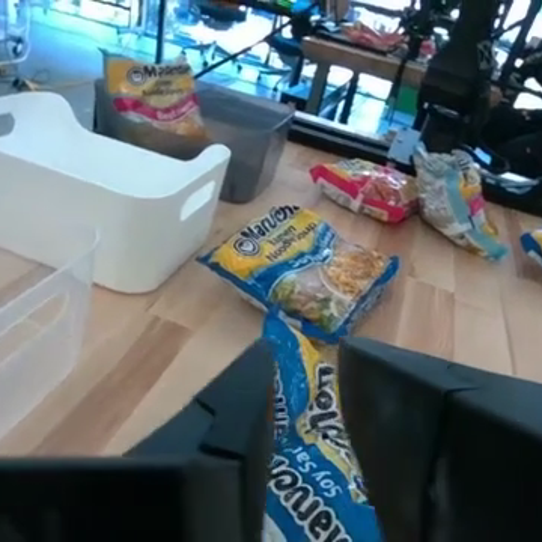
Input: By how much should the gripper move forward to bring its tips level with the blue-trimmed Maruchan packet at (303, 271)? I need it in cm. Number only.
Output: 24.3
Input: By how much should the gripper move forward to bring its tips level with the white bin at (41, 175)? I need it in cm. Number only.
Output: 22.3
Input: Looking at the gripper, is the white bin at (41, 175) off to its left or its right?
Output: left
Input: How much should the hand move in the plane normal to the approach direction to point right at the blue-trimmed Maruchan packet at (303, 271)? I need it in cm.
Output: 2.1 to the right, then 6.4 down
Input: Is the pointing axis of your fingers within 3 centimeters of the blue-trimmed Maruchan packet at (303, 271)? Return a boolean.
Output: False
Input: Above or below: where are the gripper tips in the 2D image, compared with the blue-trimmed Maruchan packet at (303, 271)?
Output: Below
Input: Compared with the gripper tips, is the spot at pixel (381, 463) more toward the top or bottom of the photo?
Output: Bottom
